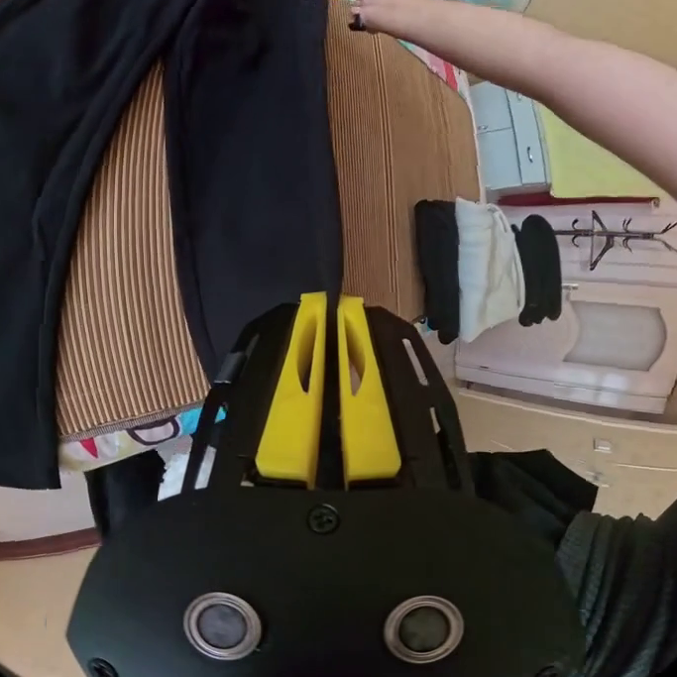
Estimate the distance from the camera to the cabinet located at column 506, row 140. roughly 122.6 centimeters
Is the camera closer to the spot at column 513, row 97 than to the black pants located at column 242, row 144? no
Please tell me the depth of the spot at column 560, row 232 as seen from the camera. roughly 142.0 centimeters
